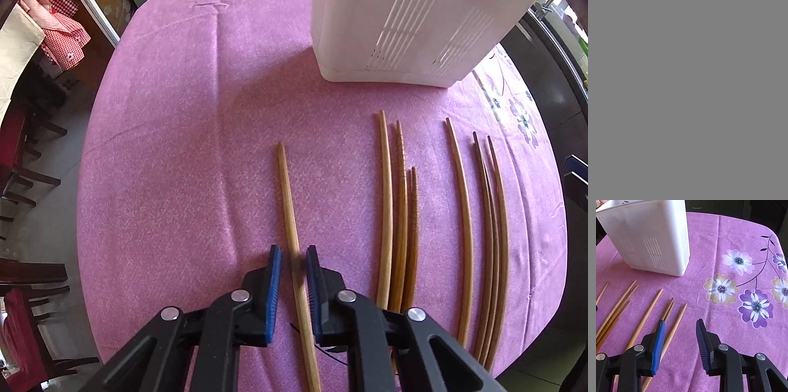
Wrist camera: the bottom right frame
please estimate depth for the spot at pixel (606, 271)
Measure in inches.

Maybe 10.6 in.

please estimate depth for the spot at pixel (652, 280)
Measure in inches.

Maybe 9.6 in.

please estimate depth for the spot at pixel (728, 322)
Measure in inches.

Maybe 7.8 in.

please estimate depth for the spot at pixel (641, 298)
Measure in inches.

Maybe 8.9 in.

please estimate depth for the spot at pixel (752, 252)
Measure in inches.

Maybe 10.6 in.

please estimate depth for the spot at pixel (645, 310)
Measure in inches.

Maybe 8.5 in.

